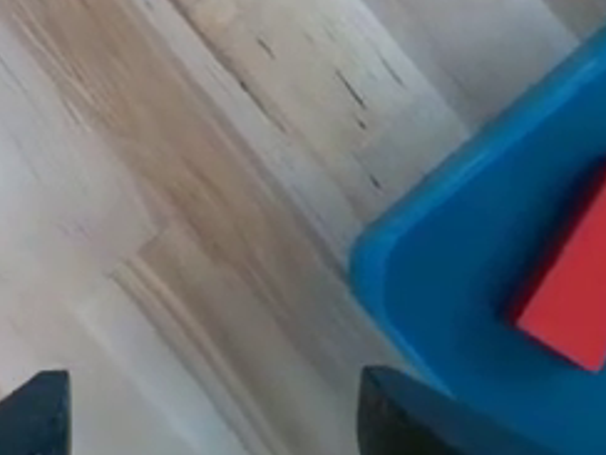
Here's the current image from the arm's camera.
Q: How far into the scene is the point at <428, 43>, counting from the camera? Write numbers in words.
A: Twenty-seven centimetres
Q: Report the depth value at the point at <406, 354>. Write numbers in words.
A: Twenty-seven centimetres
Q: What's the 3D distance the point at <582, 389> to the point at <122, 16>? Write numbers in words.
A: Nineteen centimetres
Q: Compute the depth of the point at <122, 16> in camera coordinates. Write numbers in words.
A: Twenty-five centimetres
